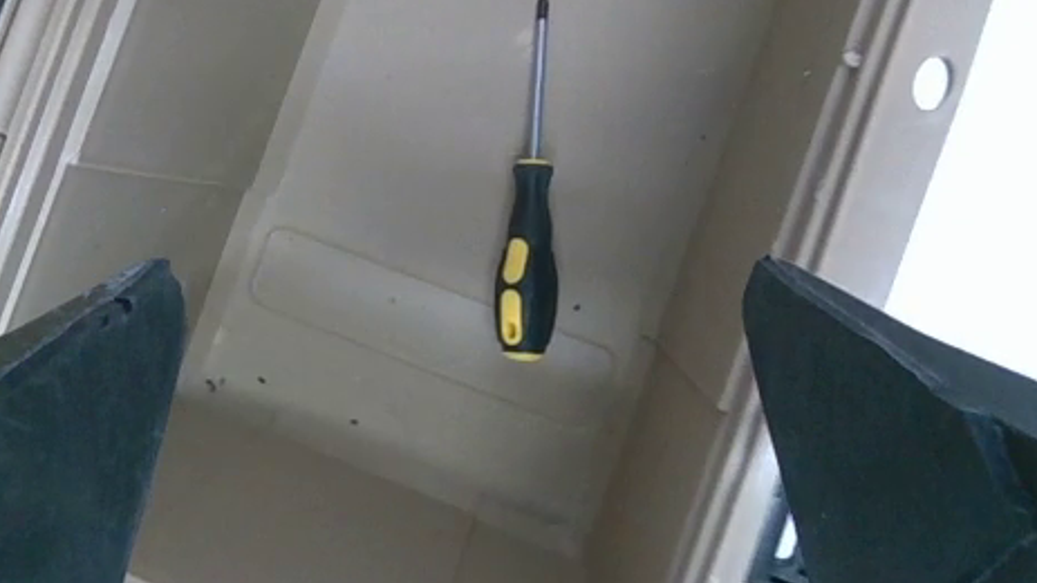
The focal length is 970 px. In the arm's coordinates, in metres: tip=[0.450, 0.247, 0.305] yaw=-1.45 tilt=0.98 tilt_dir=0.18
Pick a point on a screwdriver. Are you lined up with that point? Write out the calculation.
Screwdriver: at (529, 270)
Going straight down, the gripper lands at: (528, 260)
Error right in the image ≈ 0.001 m
Error up in the image ≈ -0.004 m
Image right, in the arm's axes = (cos(yaw), sin(yaw)) = (cos(-1.45), sin(-1.45)) = (0.121, -0.993)
Image up, in the arm's axes = (-sin(yaw), cos(yaw)) = (0.993, 0.121)
Move = error right × image right + error up × image up = 0.001 × (0.121, -0.993) + (-0.004) × (0.993, 0.121) = (-0.004, -0.001) m
Goal = tip + move = (0.450, 0.247) + (-0.004, -0.001) = (0.446, 0.246) m
Length of the move = √((-0.004)² + (-0.001)²) = 0.004 m
Lined up (within 0.02 m)? 0.004 < 0.02, so yes
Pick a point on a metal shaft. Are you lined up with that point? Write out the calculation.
Metal shaft: at (534, 135)
Going straight down, the gripper lands at: (528, 260)
Error right in the image ≈ 0.003 m
Error up in the image ≈ 0.054 m
Image right, in the arm's axes = (cos(yaw), sin(yaw)) = (cos(-1.45), sin(-1.45)) = (0.121, -0.993)
Image up, in the arm's axes = (-sin(yaw), cos(yaw)) = (0.993, 0.121)
Move = error right × image right + error up × image up = 0.003 × (0.121, -0.993) + 0.054 × (0.993, 0.121) = (0.054, 0.004) m
Goal = tip + move = (0.450, 0.247) + (0.054, 0.004) = (0.504, 0.251) m
Length of the move = √(0.054² + 0.004²) = 0.054 m
Lined up (within 0.02 m)? 0.054 ≥ 0.02, so no
